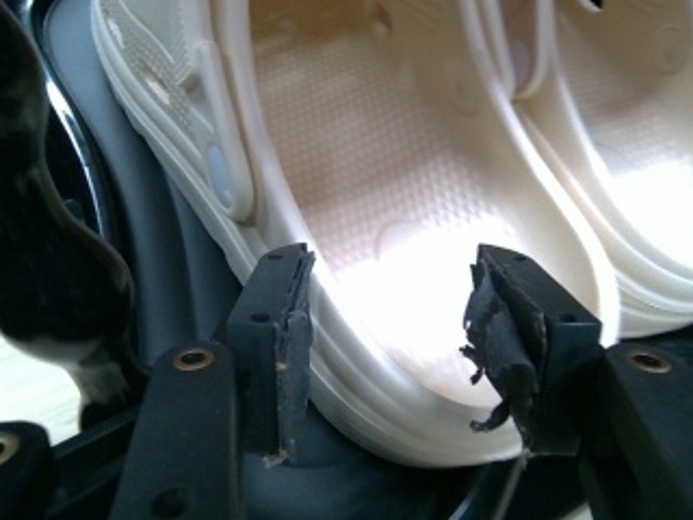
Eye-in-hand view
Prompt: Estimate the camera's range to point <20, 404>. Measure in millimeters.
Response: 294 millimeters

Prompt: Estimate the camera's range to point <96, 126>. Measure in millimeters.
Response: 188 millimeters

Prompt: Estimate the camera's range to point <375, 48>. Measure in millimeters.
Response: 173 millimeters

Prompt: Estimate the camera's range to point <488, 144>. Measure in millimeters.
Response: 153 millimeters

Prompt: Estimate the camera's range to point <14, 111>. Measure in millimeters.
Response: 47 millimeters

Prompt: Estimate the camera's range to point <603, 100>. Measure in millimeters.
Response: 191 millimeters

